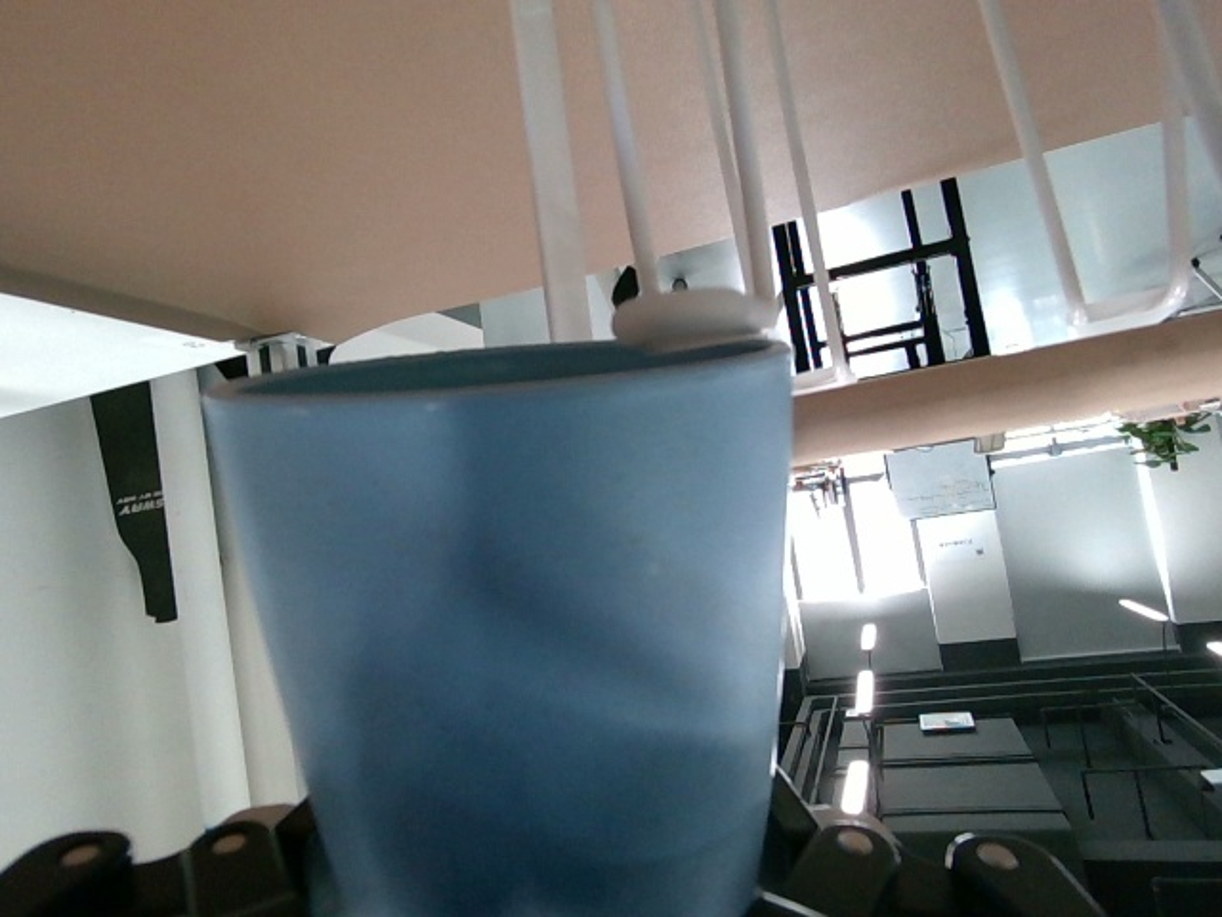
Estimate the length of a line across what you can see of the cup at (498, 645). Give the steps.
Physical size ≈ 6.4 cm
Endpoints: (281, 693), (781, 585)
Apparent size = √((781 - 281)² + (693 - 585)²) = 512 px
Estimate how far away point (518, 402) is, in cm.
7.1
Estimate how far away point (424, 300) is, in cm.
55.1
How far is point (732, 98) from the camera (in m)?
0.314
